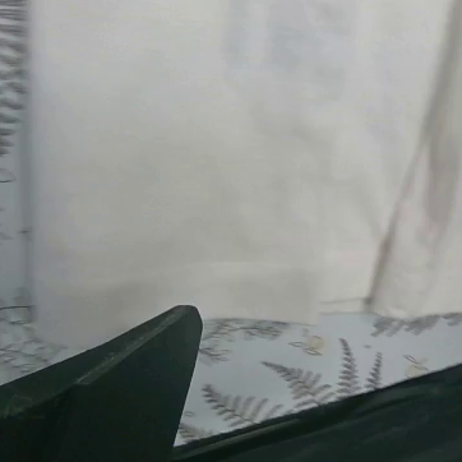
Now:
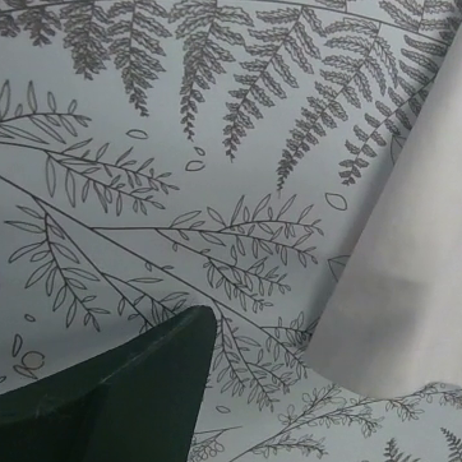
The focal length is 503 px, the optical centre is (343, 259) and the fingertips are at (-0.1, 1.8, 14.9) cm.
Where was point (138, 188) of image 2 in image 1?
out of view
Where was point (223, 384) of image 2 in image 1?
out of view
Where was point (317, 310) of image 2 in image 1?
[33, 284]
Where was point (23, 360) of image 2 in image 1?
out of view
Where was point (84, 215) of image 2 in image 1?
out of view
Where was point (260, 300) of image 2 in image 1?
out of view
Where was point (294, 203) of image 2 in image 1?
out of view
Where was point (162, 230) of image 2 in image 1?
out of view
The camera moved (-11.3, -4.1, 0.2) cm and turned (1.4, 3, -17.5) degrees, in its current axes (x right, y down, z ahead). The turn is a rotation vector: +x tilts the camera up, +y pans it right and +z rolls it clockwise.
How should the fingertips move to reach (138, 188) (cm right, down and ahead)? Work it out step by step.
In image 1: out of view, so can't triangulate
Estimated depth ≈ 13.5 cm
Right of the camera = (x - centre x) · depth / focal length = (138 - 343) · 13.5 / 503 = -5.5 cm
Down from the camera = (y - centre y) · depth / focal length = (188 - 259) · 13.5 / 503 = -1.9 cm
From the fingertips = (right, down, depth) - fingertips = (-5.5, -1.9, 13.5) - (-0.1, 1.8, 14.9) = (-5.4, -3.7, -1.4) cm
Would the fingertips close on that exact spot? no
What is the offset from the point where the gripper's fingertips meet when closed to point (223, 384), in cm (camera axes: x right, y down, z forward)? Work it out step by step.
In image 1: out of view, so can't triangulate
Estimated depth ≈ 17.3 cm
Right of the camera = (x - centre x) · depth / focal length = (223 - 343) · 17.3 / 503 = -4.1 cm
Down from the camera = (y - centre y) · depth / focal length = (384 - 259) · 17.3 / 503 = 4.3 cm
From the fingertips = (right, down, depth) - fingertips = (-4.1, 4.3, 17.3) - (-0.1, 1.8, 14.9) = (-4.0, 2.5, 2.4) cm
Would the fingertips close on that exact spot? no
